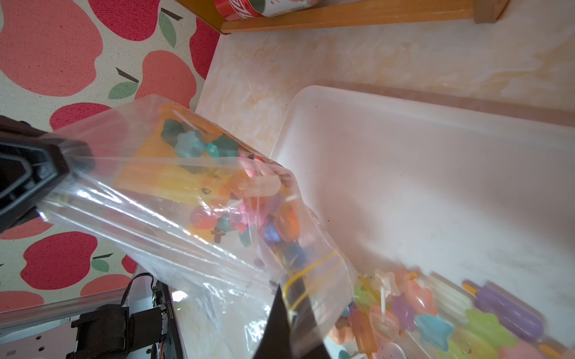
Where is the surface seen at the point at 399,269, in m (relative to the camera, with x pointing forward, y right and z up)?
(0.160, 0.089, -0.071)

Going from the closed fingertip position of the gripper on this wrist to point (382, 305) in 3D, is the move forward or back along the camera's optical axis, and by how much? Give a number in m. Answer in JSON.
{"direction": "forward", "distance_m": 0.068}

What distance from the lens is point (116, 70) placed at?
0.46 m

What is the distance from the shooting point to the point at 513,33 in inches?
5.55

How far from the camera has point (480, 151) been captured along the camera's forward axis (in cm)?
14.0

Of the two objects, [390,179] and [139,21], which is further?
[139,21]

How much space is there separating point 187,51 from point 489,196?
0.64 m

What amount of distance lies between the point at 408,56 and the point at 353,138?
8.3 cm

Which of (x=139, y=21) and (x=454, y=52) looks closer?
(x=454, y=52)

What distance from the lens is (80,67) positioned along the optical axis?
0.42m

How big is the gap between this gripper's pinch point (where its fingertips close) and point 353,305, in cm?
11.4

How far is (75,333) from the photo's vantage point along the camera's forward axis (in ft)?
1.09

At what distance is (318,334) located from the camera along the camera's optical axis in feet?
0.21

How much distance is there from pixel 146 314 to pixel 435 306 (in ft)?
1.68

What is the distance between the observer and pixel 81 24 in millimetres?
400

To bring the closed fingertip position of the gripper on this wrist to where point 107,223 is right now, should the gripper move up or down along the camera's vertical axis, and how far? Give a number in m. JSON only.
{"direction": "up", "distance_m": 0.027}

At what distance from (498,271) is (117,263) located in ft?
2.92

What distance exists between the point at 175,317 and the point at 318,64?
1.732 feet

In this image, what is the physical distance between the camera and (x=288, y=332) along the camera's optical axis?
2.50 inches

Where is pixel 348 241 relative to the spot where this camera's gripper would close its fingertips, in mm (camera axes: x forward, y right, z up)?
(97, 57, -9)

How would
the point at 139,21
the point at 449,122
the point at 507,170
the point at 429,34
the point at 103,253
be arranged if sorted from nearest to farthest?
1. the point at 507,170
2. the point at 449,122
3. the point at 429,34
4. the point at 139,21
5. the point at 103,253

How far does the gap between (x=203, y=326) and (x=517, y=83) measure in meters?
0.48

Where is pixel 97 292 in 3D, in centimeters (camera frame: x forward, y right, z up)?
(65.5, -62.0, -36.2)

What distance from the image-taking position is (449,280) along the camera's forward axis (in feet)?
0.46

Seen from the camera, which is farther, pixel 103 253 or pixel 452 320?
pixel 103 253

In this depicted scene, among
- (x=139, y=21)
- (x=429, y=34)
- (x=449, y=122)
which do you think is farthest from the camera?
(x=139, y=21)

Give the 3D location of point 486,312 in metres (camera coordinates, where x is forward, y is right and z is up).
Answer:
(0.125, 0.123, -0.081)
